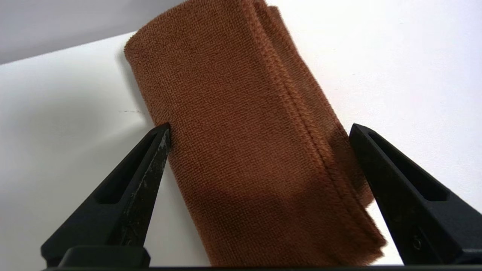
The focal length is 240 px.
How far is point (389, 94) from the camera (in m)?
0.182
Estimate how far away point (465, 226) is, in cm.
6.8
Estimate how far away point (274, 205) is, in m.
0.113
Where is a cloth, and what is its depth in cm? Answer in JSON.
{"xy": [241, 112], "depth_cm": 12.0}
